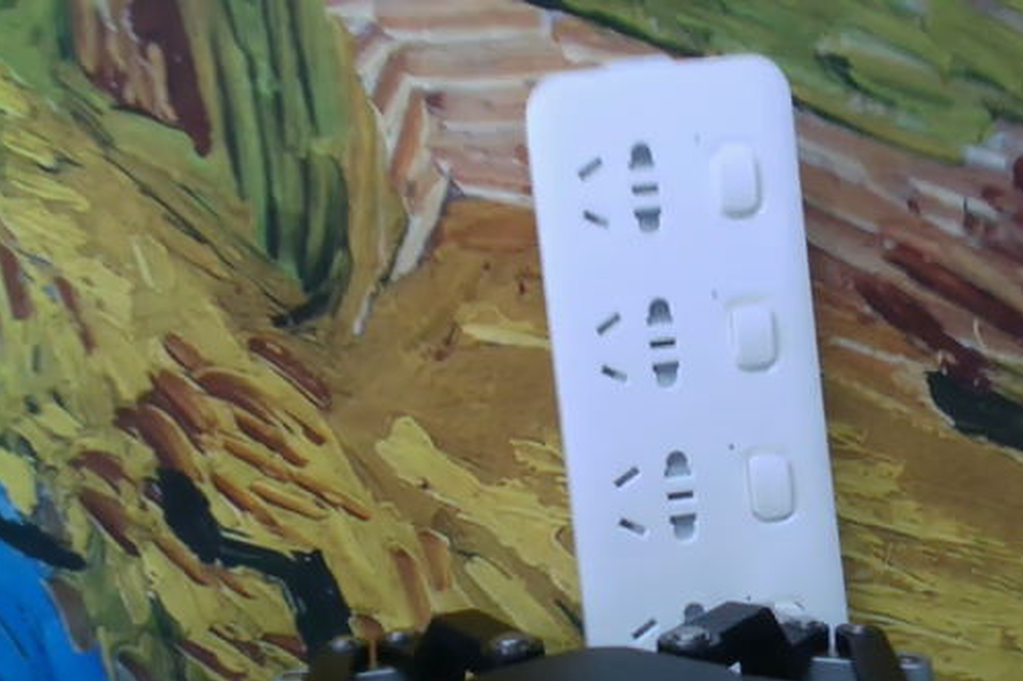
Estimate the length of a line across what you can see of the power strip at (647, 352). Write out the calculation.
Physical size ≈ 7.1 cm
Opposite edges: (554, 363), (815, 334)
Apparent size = √((815 - 554)² + (363 - 334)²) = 263 px
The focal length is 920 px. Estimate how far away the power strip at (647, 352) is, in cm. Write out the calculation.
Depth = focal length × physical size / apparent size = 920 × 7.1 / 263 = 24.8 cm
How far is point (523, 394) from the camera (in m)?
0.273
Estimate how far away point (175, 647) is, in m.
0.267
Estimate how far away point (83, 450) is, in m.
0.264
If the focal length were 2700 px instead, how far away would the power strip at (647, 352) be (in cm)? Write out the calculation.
Depth = focal length × physical size / apparent size = 2700 × 7.1 / 263 = 72.9 cm
